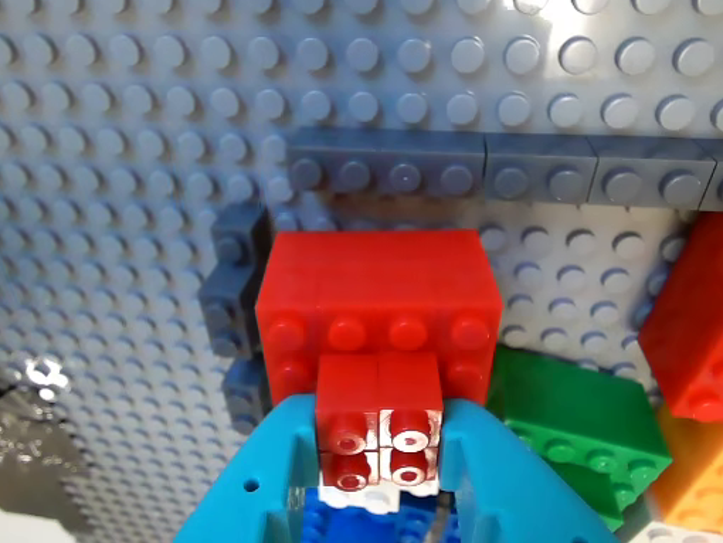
What's the distance to the surface at (13,348) from the camera position (meters)? Round it. Digits only. Answer: 0.13
Which one is closer up, the surface at (159,515) or the surface at (126,50)? Answer: surface at (126,50)
depth from camera for the surface at (333,176)
Measure in meters. Round it. Digits only. Answer: 0.08
how far away is the surface at (675,143) from the camera in this shot
Measure in meters. Round it. Digits only. Answer: 0.07
What distance is the surface at (540,339) from the camera at (meters)? Round it. Digits only. Answer: 0.10
Does the gap between the lens and the surface at (270,197) exceed 0.07 m? (Y/N) Answer: Y.
